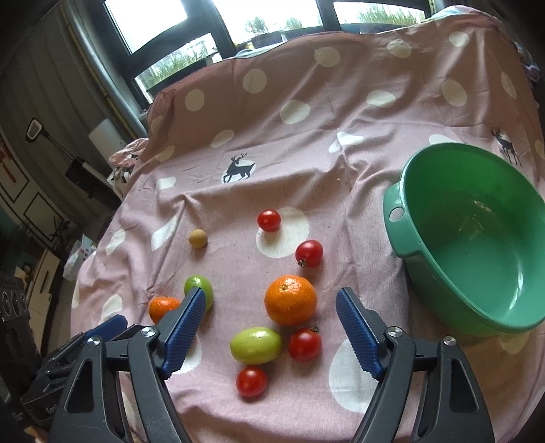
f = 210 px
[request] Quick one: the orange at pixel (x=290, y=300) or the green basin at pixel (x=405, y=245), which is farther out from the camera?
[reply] The orange
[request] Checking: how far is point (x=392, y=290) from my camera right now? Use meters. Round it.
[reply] 0.14m
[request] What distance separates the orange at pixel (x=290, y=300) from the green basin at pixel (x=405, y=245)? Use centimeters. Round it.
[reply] 10cm
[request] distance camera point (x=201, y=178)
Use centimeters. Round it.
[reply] 40cm
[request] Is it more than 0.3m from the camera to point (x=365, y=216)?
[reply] No
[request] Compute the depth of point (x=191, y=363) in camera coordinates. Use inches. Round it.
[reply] 7in
